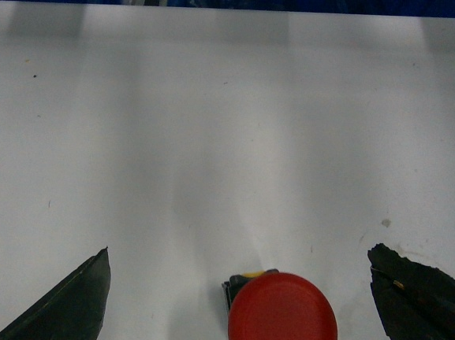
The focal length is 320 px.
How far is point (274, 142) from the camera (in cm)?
21.0
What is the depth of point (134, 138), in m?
0.208
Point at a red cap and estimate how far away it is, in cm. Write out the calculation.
Pixel: (281, 324)
Opposite edges: (228, 330), (335, 318)
Apparent size = √((335 − 228)² + (330 − 318)²) = 108 px
True size ≈ 3.7 cm
Distance from the camera = focal length × true size / apparent size = 320 × 3.7 / 108 = 11.0 cm
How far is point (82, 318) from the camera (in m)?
0.085
